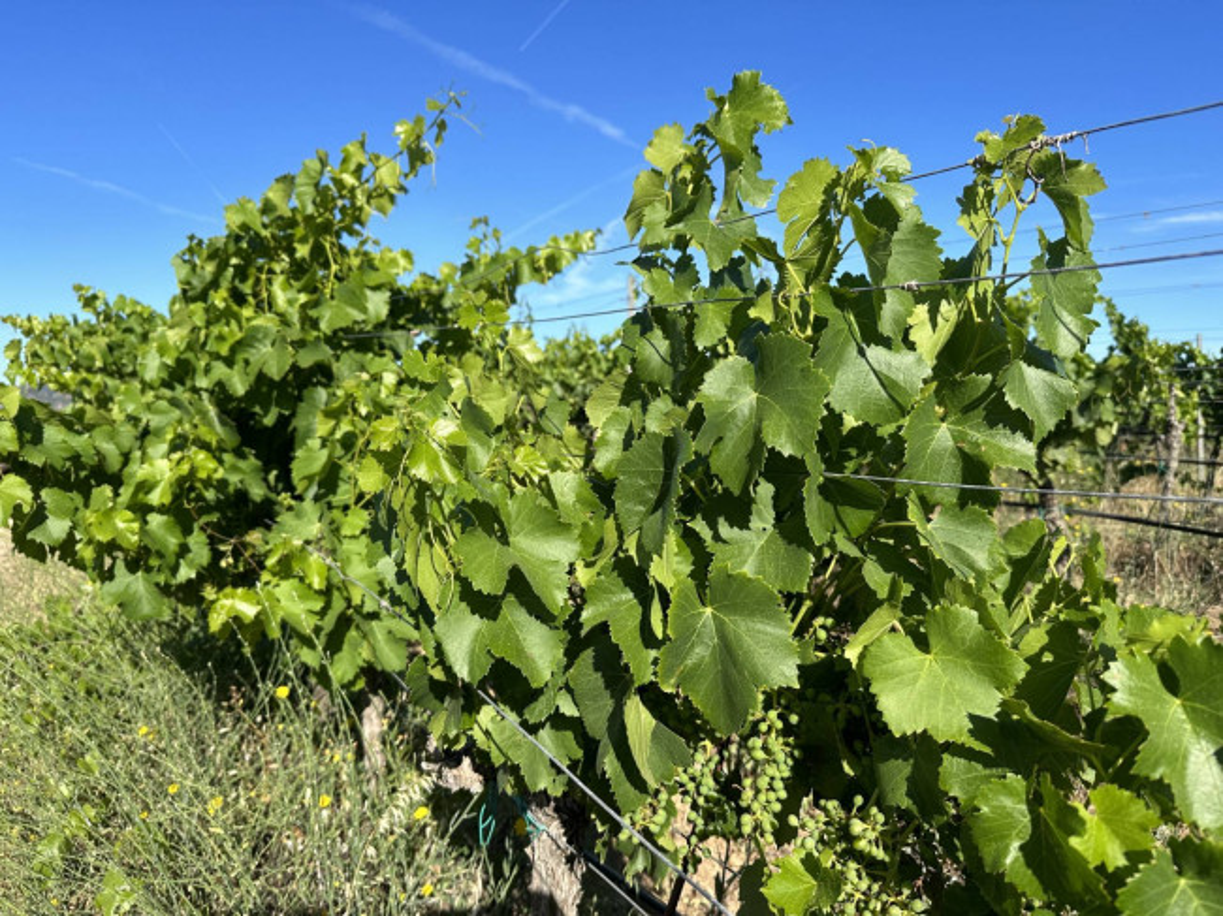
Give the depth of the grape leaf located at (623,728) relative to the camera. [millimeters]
752 millimeters
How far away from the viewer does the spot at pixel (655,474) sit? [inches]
27.0 inches
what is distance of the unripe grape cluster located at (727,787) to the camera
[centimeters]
80.3 centimeters
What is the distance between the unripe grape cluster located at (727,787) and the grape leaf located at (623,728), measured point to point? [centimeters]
11.9 centimeters
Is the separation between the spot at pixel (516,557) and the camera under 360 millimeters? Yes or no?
no
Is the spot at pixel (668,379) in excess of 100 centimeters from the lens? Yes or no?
no
